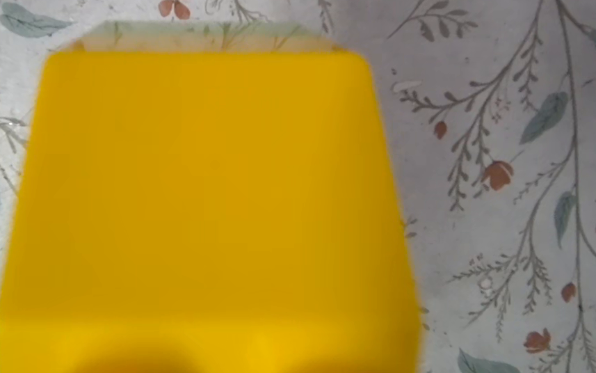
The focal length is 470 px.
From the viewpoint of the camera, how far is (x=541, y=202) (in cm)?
21.8

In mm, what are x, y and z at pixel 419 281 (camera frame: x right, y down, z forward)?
(48, 35, 221)

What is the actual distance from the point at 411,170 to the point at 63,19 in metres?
0.145

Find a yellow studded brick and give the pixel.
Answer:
(206, 208)

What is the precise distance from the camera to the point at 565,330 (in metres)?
0.245

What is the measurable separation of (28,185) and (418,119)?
15.8 cm

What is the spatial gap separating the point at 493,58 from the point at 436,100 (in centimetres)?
2.5

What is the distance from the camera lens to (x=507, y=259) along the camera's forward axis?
226 millimetres

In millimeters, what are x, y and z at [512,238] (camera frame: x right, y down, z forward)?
(85, 17, 222)

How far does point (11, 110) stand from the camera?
0.159 meters

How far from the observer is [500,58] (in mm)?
191

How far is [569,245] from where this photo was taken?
229 mm

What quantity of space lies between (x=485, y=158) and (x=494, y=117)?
0.016 m

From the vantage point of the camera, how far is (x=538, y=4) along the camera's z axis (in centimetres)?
18.6

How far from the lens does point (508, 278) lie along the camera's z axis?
229mm
